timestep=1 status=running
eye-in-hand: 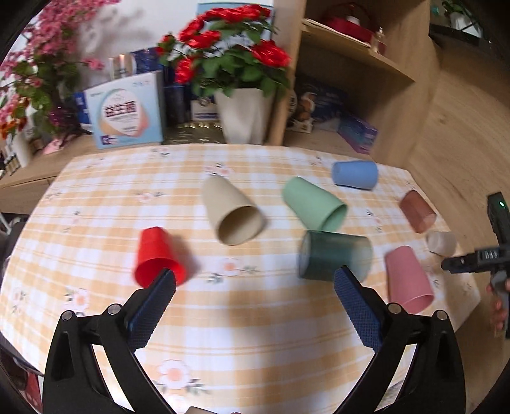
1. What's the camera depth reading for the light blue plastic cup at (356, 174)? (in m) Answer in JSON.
{"estimate_m": 0.399}
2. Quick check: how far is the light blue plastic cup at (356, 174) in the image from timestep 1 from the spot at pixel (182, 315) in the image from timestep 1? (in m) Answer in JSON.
{"estimate_m": 0.429}
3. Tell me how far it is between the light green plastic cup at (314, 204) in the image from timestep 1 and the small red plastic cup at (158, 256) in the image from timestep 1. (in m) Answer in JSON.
{"estimate_m": 0.226}
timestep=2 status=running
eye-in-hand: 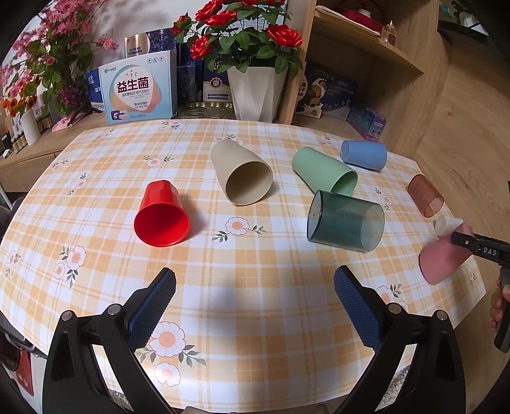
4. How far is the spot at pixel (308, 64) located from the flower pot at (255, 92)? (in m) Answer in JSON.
{"estimate_m": 0.293}
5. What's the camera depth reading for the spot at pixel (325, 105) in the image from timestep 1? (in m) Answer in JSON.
{"estimate_m": 0.693}
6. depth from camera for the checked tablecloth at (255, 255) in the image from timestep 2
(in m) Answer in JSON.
{"estimate_m": 0.231}
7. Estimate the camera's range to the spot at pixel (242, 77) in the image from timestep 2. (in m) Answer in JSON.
{"estimate_m": 0.417}
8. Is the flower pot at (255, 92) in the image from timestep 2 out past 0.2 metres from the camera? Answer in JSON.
{"estimate": true}
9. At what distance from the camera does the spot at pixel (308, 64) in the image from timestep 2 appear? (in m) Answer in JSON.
{"estimate_m": 0.529}
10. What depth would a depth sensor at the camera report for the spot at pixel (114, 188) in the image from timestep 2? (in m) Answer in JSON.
{"estimate_m": 0.276}
